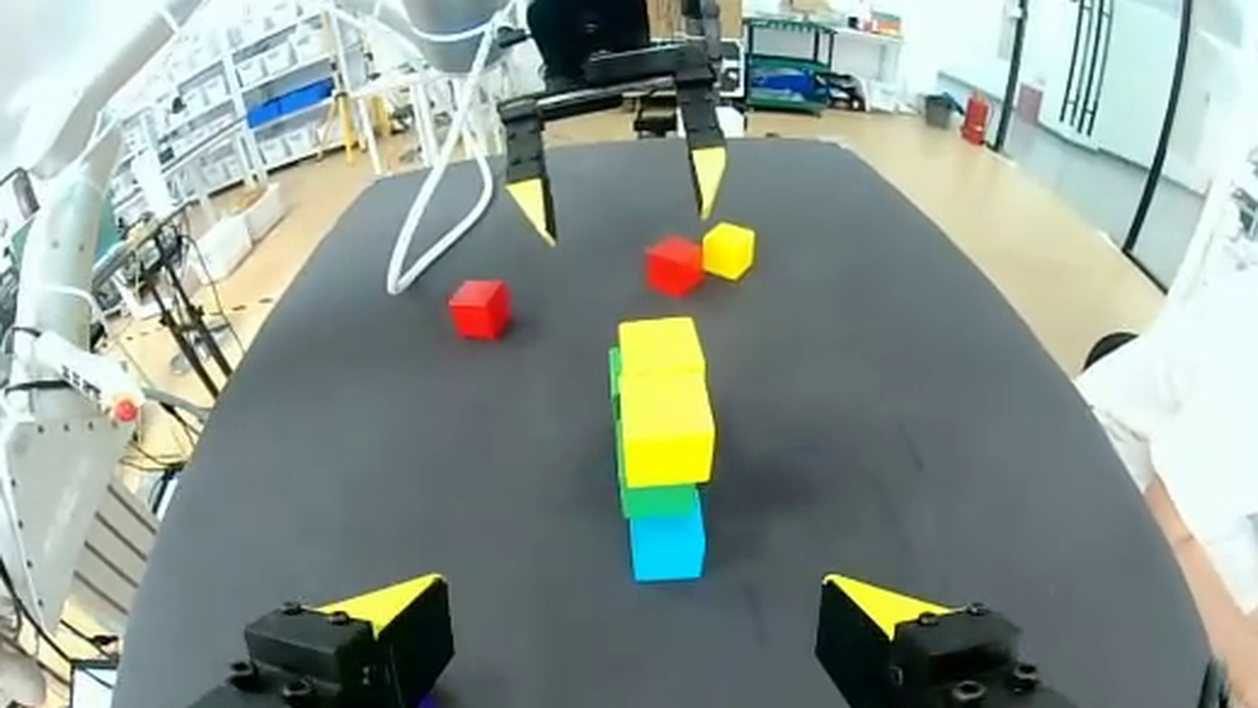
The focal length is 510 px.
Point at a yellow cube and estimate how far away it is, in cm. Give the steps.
Pixel: (667, 410)
Edges: (666, 374), (666, 483)
Apparent size = 483 - 374 = 109 px
Actual size ≈ 3.8 cm
Depth = focal length × actual size / apparent size = 510 × 3.8 / 109 = 17.8 cm
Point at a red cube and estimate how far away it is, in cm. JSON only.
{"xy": [478, 306], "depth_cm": 32.2}
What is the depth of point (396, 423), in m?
0.290
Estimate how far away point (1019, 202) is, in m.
2.459
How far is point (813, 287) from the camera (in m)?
0.378
